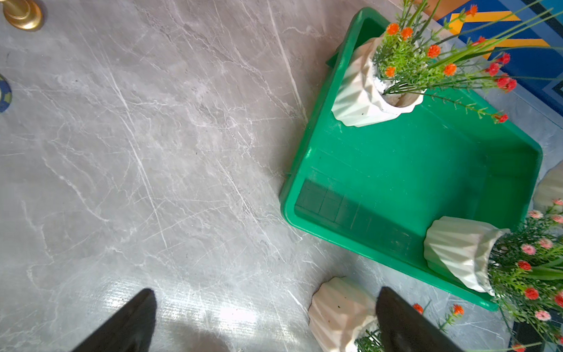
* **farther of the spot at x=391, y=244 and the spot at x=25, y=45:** the spot at x=391, y=244
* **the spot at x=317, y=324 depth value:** 29.5 cm
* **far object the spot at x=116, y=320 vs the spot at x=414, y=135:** the spot at x=414, y=135
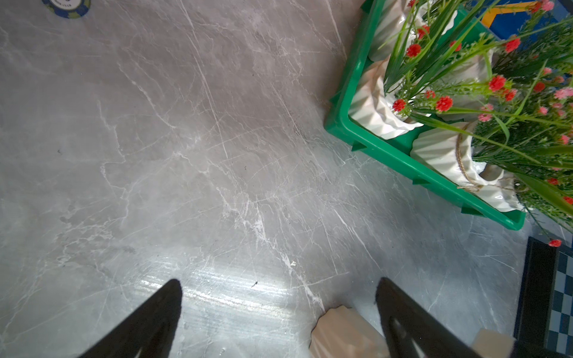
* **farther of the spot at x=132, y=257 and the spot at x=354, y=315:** the spot at x=354, y=315
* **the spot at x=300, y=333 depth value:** 27.3 cm
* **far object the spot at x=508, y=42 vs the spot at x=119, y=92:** the spot at x=119, y=92
